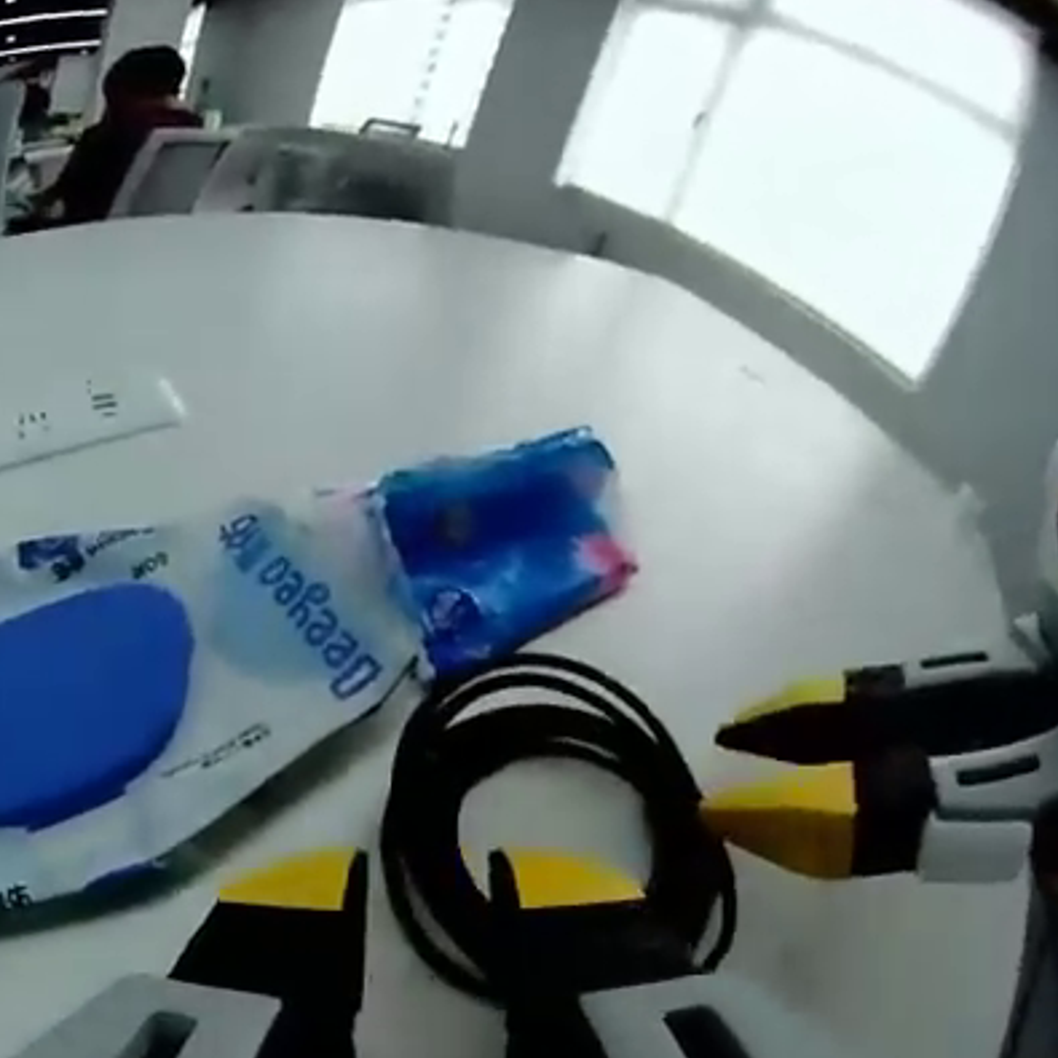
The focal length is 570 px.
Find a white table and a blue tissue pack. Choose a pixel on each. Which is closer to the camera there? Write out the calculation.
White table: pixel (745, 464), depth ≈ 43.3 cm
Blue tissue pack: pixel (499, 531), depth ≈ 23.3 cm
Compare the depths: 23.3 < 43.3
Answer: blue tissue pack
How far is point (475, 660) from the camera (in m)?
0.20
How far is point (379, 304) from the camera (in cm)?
46.1
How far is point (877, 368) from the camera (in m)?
1.45
